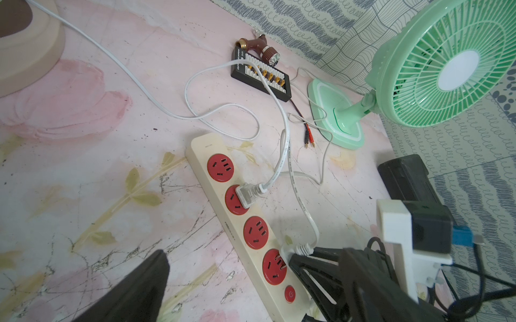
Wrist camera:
### Is the green desk fan at (x=436, y=68) leftward or rightward of the gripper?
right

### How do I get my jaws over to the cream power strip at (x=283, y=295)? Need all three directions.
right: 0.036 meters, down: 0.152 meters, forward: 0.062 meters

### The green desk fan at (x=436, y=68): how far in front of the fingers, along the direction the hand points?
about 0.269 meters

### To aim straight at the green desk fan at (x=436, y=68), how far up or down in the gripper frame should the gripper travel?
up: 0.075 meters

